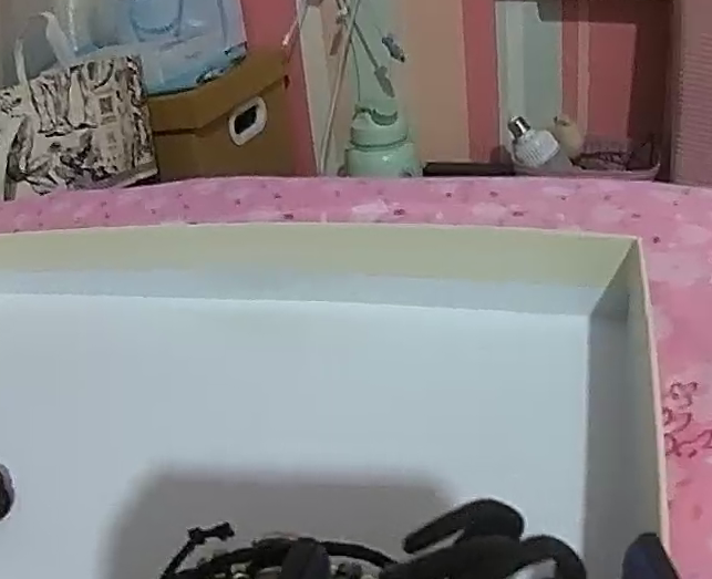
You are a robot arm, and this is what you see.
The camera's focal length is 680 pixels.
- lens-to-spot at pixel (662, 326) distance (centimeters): 21
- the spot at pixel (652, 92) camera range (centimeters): 87
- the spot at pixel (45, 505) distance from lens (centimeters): 20
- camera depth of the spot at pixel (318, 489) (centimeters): 19
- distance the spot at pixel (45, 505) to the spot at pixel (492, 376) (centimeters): 15
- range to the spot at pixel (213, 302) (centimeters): 27
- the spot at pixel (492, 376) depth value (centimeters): 21
